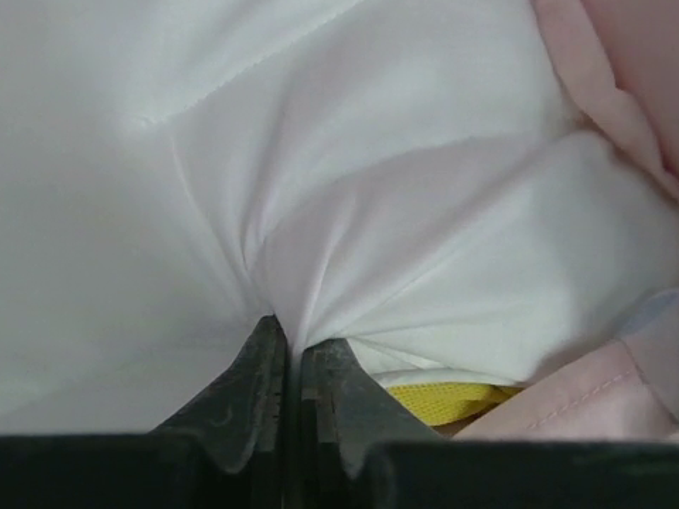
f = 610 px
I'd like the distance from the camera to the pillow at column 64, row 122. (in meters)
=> 0.157 m
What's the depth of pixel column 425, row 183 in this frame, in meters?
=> 0.161 m
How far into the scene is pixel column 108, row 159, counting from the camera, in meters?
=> 0.158 m
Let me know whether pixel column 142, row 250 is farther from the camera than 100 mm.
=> yes
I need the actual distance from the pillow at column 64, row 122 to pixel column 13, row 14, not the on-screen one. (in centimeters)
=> 3.5 cm
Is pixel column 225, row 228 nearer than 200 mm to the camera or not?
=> yes
